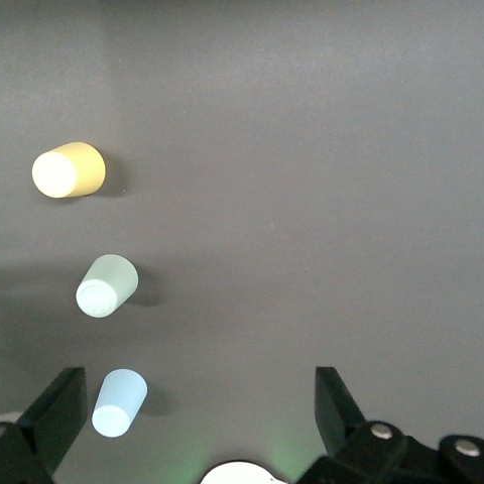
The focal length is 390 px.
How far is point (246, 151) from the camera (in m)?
0.547
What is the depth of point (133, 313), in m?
0.620
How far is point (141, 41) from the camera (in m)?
0.512
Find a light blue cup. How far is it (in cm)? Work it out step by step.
Pixel: (118, 401)
Opposite edges: (101, 434), (133, 371)
Span in pixels = √((133 - 101)² + (434 - 371)²) = 71 px
Physical span ≈ 10.4 cm
Distance = focal length × physical span / span in pixels = 390 × 10.4 / 71 = 57.1 cm
